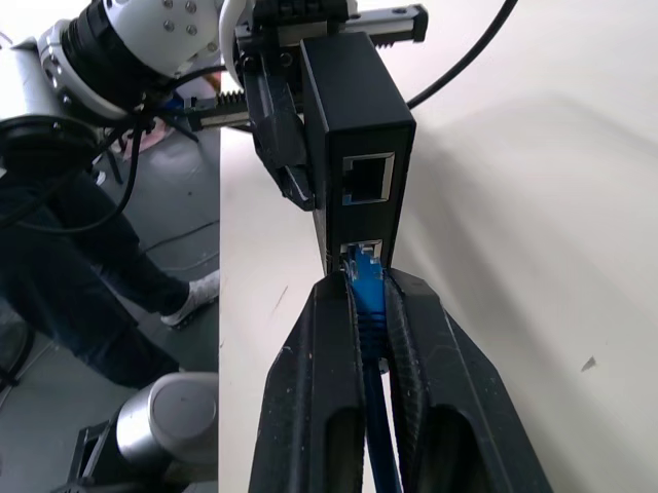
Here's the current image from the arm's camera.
Let me know the depth of the surface at (396, 301). Measure in cm.
Answer:
7.7
Can you see whether the surface at (575, 430) or the surface at (145, 17) is farther from the camera?
Answer:
surface at (145, 17)
Measure how far the surface at (601, 419) and the surface at (438, 255) are from each other. Measure in cm.
Answer:
9.9
From the camera's point of view, which is nearer: the surface at (438, 255) or the surface at (601, 419)?
Answer:
surface at (601, 419)
How far apart, point to point, are the surface at (145, 17) and the surface at (378, 96) (cm)?
Answer:
17.2
what depth is the surface at (83, 281) at
Measure in cm.
Answer:
88.1
Checking: how far is the surface at (378, 96) from my camera right now (cm)?
Answer:
9.3
In three-dimensional space, how far apart are the surface at (83, 281) and the surface at (575, 430) (cm)?
Answer:
95.9
